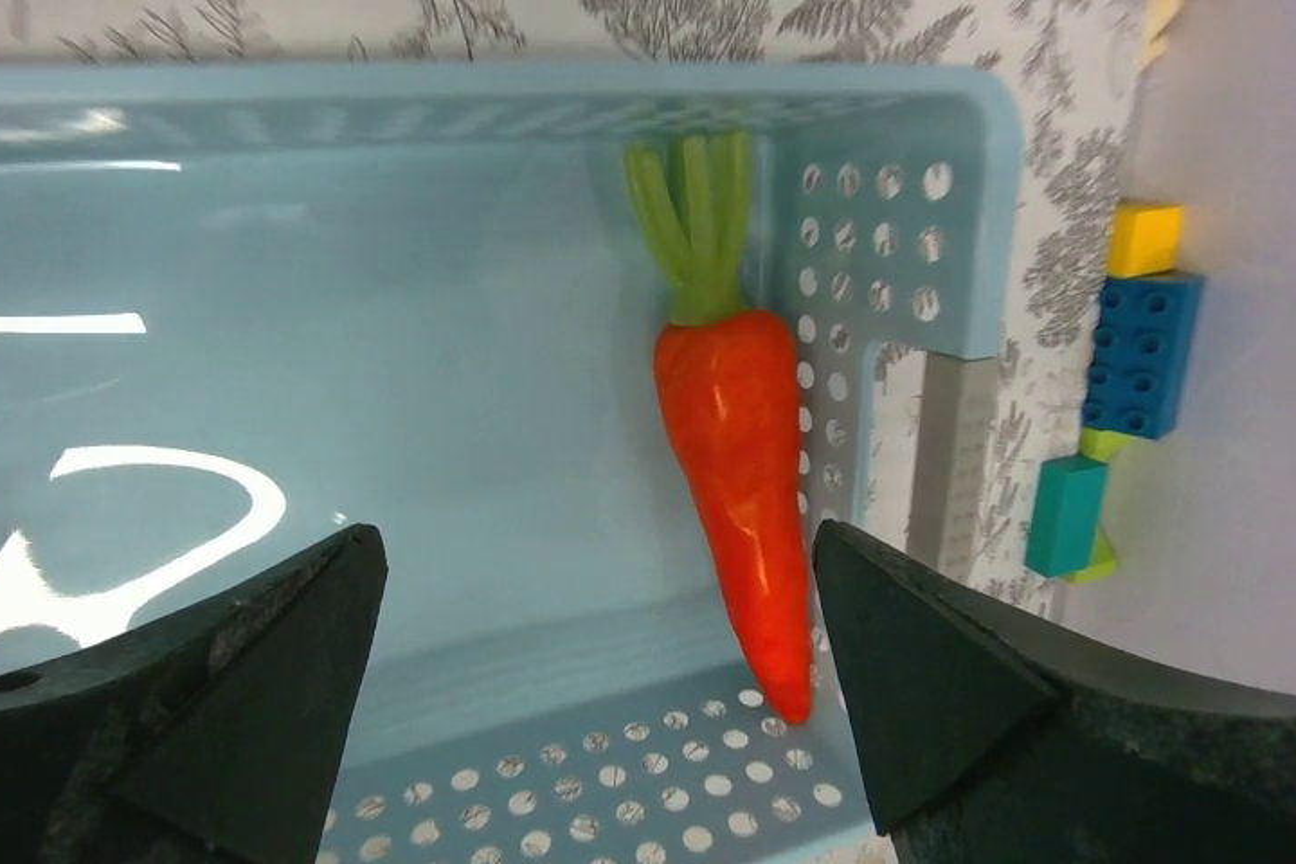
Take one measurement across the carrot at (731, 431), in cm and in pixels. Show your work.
Actual size ≈ 3.8 cm
Edges: (670, 440), (797, 422)
Size in the image = √((797 − 670)² + (440 − 422)²) = 128 px
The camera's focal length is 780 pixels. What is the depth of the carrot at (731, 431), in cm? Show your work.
Depth = focal length × actual size ÷ size in the image = 780 × 3.8 ÷ 128 = 23.2 cm
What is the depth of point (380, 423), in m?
0.23
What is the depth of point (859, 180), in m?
0.20
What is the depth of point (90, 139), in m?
0.18
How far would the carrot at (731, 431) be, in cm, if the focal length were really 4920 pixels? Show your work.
Depth = focal length × actual size ÷ size in the image = 4920 × 3.8 ÷ 128 = 146.1 cm
